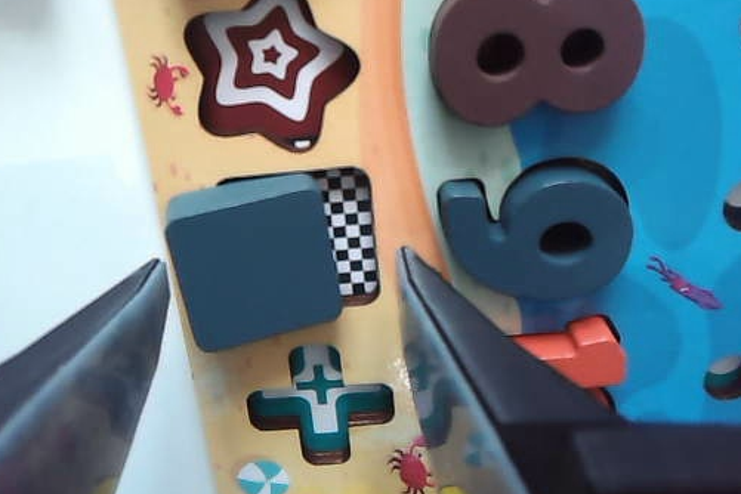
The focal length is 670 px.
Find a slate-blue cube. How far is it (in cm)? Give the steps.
Pixel: (247, 240)
Endpoints: (235, 182), (275, 333)
Size in pixels = √((275 - 235)² + (333 - 182)²) = 156 px
Physical size ≈ 3.3 cm
Depth = focal length × physical size / size in pixels = 670 × 3.3 / 156 = 14.2 cm
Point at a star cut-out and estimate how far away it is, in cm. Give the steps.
Pixel: (277, 99)
Endpoints: (200, 107), (341, 42)
Size in pixels = √((341 - 200)² + (107 - 42)²) = 155 px
Physical size ≈ 3.4 cm
Depth = focal length × physical size / size in pixels = 670 × 3.4 / 155 = 14.7 cm
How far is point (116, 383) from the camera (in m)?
0.089
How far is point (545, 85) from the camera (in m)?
0.132
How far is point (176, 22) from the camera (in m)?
0.138
